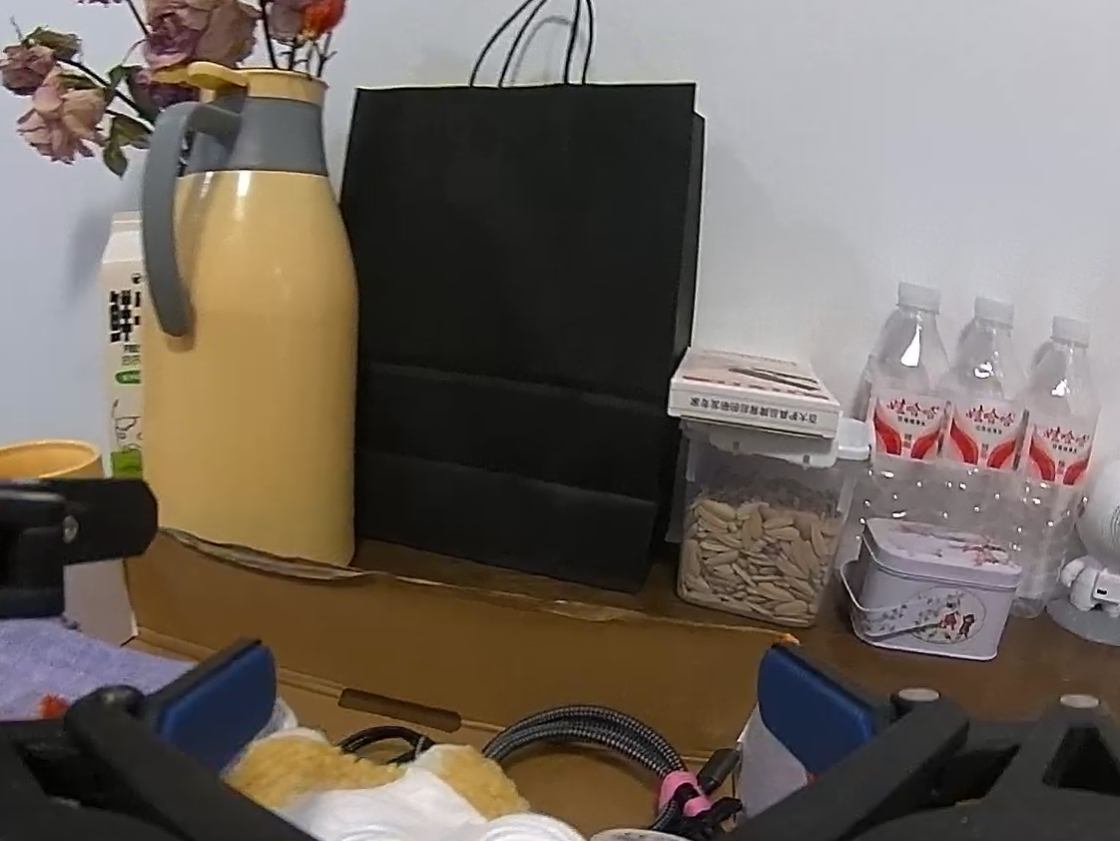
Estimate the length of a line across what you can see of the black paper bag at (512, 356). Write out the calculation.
Real span ≈ 32.1 cm
Edges: (501, 564), (527, 86)
Span in pixels = √((527 - 501)² + (564 - 86)²) = 479 px
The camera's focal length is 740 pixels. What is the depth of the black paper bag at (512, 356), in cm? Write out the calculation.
Distance = focal length · real span / span in pixels = 740 · 32.1 / 479 = 49.6 cm
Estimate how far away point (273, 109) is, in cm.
37.4
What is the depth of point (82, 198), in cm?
70.5
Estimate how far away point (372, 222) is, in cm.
49.8
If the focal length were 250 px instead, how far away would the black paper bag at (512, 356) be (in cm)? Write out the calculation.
Distance = focal length · real span / span in pixels = 250 · 32.1 / 479 = 16.8 cm
